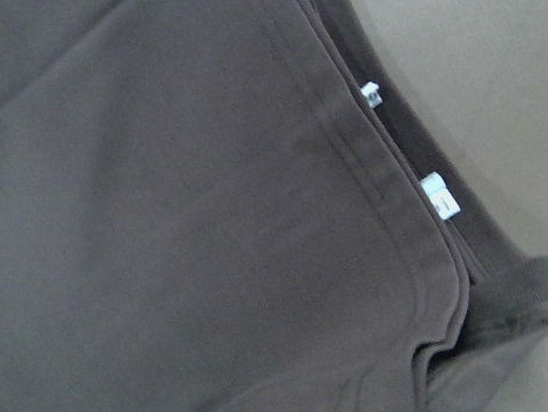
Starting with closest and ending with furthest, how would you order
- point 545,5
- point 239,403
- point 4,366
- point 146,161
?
1. point 545,5
2. point 239,403
3. point 146,161
4. point 4,366

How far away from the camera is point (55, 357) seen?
30.1 cm

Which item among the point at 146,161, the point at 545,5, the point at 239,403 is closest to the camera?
the point at 545,5

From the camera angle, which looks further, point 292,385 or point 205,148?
point 205,148

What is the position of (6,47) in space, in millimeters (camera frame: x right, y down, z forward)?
(-144, -86, 291)

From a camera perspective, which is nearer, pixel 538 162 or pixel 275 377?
pixel 538 162

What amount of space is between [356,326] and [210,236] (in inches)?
3.29

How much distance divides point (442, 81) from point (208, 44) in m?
0.11

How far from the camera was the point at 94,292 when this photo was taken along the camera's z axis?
291 millimetres

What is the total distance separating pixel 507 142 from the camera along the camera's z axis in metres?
0.23

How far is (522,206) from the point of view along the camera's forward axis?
23.2 centimetres

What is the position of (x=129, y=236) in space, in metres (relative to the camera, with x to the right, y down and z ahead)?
(-0.075, 0.016, 0.283)

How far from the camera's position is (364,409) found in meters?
0.20

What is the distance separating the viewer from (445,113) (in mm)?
238

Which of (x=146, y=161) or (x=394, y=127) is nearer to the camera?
(x=394, y=127)

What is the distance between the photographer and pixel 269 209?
0.26 meters

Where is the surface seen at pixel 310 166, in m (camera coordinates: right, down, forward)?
(0.017, -0.019, 0.256)

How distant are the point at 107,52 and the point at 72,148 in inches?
2.12

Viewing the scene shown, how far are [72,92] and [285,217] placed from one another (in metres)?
0.13

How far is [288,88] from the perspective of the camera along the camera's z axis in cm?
25.5

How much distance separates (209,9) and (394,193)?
125 millimetres

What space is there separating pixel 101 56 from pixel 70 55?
0.70 inches

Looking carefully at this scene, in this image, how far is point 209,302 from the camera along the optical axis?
0.27 m
